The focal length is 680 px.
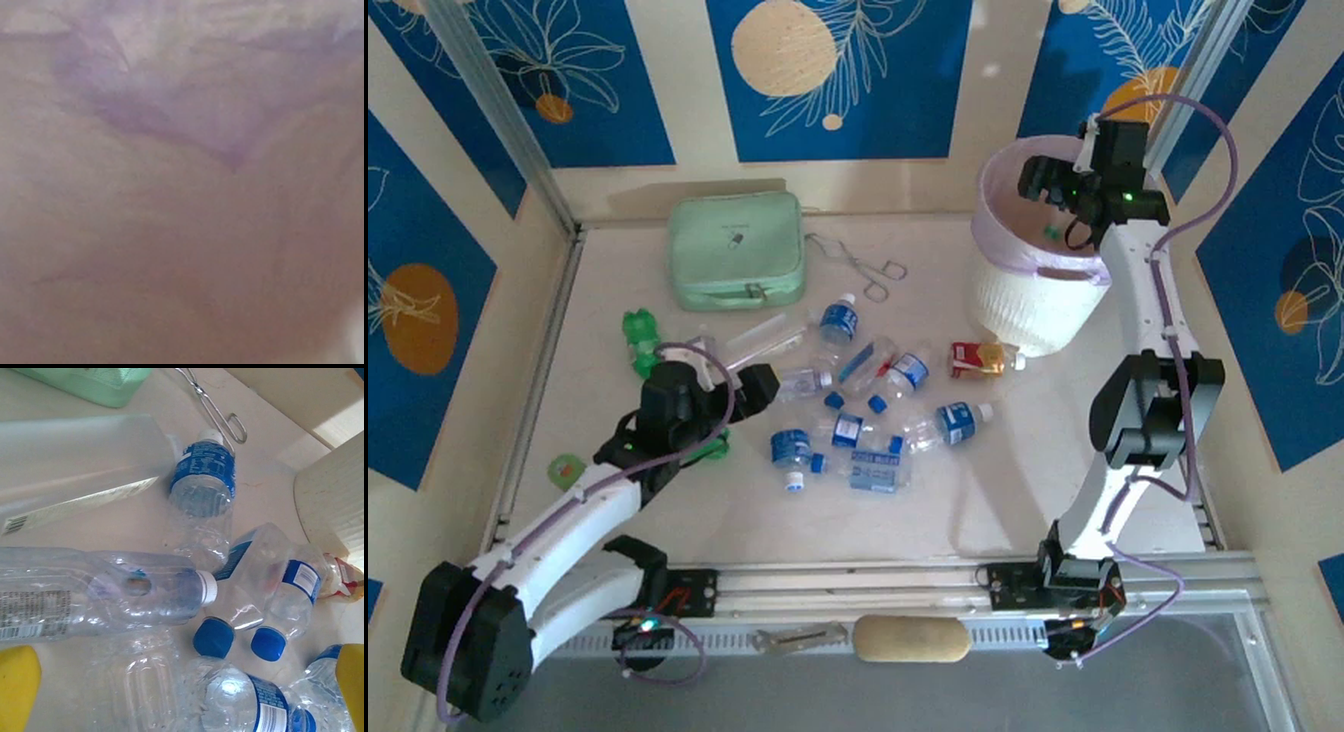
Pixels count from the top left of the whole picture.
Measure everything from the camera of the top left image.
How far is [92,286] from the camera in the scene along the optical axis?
7.75 inches

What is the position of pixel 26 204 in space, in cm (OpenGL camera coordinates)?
(-3.8, -0.5, -16.9)

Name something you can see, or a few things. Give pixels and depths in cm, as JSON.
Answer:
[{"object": "pale lilac bag", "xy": [199, 175], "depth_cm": 17.3}]

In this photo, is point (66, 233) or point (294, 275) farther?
point (294, 275)

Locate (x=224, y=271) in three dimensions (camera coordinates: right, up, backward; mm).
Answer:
(14, -27, -209)

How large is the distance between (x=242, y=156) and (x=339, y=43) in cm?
4.0

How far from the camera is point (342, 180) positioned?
178 mm

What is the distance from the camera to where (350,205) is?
0.614ft

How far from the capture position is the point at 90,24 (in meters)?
0.138

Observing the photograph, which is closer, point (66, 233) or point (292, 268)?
point (66, 233)

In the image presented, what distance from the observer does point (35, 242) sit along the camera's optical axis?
0.178 metres

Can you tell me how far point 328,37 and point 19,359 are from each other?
0.123 meters

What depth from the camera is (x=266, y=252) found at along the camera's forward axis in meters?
0.204

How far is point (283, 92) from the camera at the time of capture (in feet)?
0.498

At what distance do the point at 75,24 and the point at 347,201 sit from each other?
9.0 centimetres

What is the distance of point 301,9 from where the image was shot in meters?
0.135
